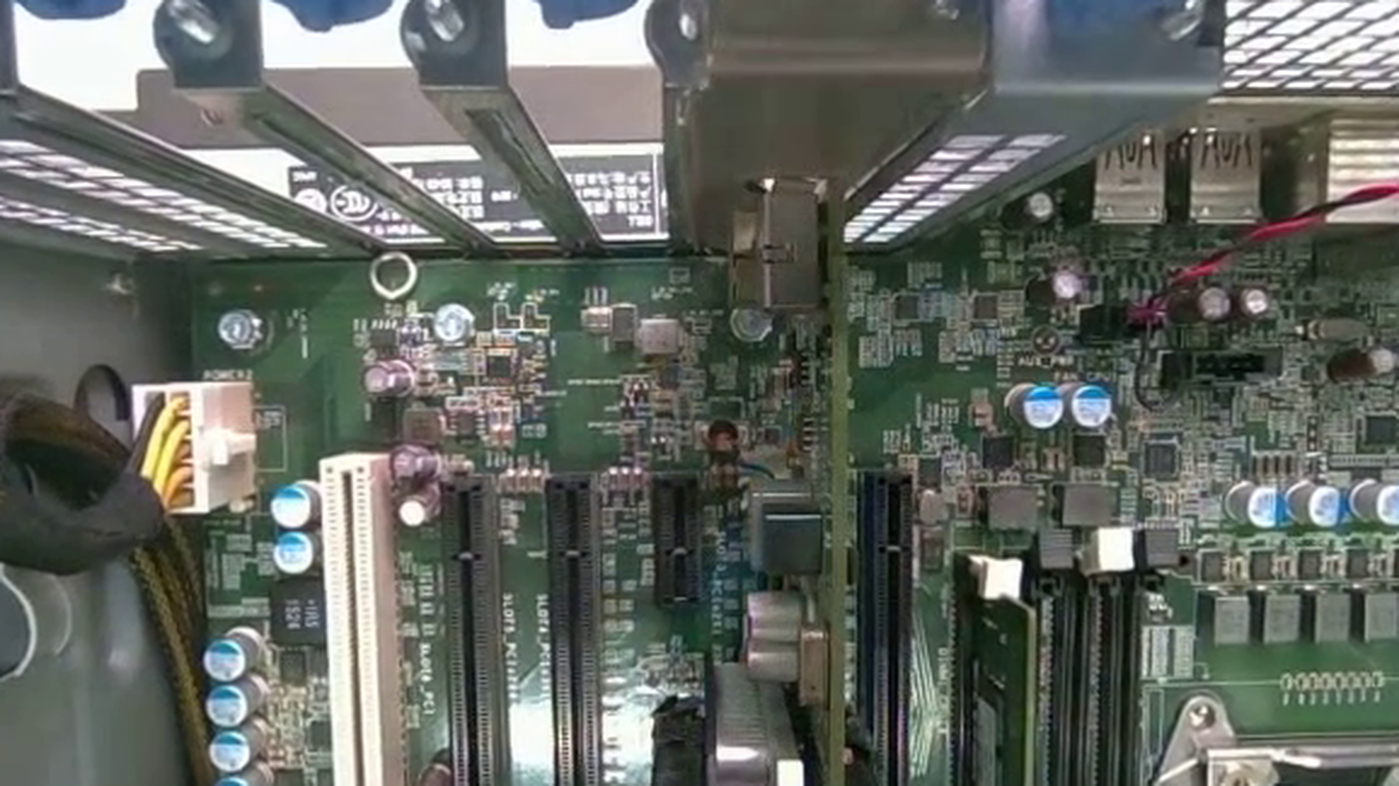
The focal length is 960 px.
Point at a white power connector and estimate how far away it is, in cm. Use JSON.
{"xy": [223, 436], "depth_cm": 17.1}
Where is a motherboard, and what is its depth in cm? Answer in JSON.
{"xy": [1158, 562], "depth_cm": 17.4}
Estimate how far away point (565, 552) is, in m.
0.183
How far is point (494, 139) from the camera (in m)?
0.100
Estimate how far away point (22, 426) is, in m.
0.137
